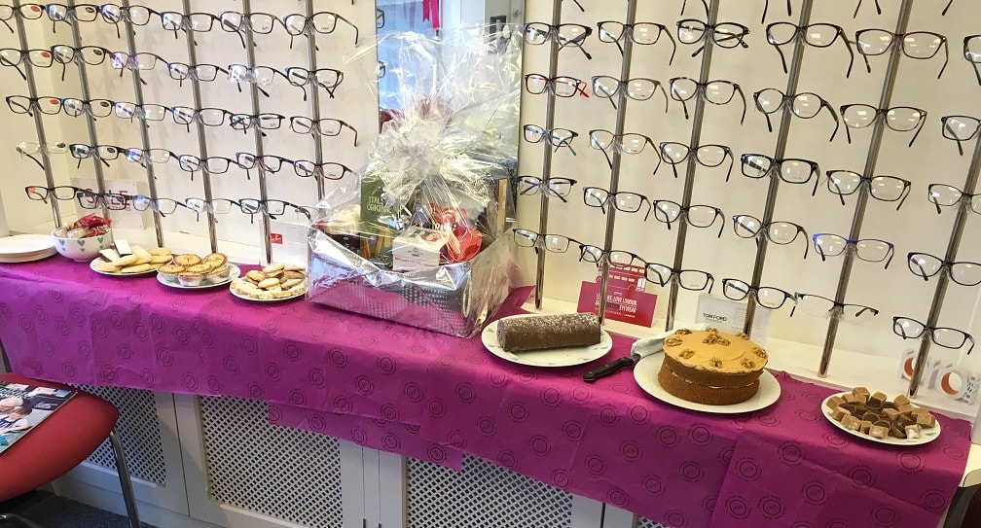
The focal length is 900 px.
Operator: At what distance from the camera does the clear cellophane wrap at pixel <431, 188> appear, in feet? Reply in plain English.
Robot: Its depth is about 5.8 ft.
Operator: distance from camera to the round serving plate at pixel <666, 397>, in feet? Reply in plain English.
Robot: Depth: 5.1 ft.
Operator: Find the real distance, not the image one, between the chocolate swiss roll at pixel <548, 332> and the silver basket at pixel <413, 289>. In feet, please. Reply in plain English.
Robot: About 0.9 ft apart.
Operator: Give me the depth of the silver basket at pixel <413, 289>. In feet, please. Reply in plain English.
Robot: That's 5.7 ft.
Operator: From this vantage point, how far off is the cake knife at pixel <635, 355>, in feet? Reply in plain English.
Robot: Roughly 5.5 ft from the viewpoint.
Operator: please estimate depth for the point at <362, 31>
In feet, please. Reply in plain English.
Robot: It's 6.3 ft away.
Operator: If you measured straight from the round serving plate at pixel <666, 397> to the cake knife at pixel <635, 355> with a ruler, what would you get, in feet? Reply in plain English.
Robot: It comes to 0.5 ft.
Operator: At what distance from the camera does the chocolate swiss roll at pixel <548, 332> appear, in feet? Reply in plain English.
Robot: I'd estimate 5.5 ft.
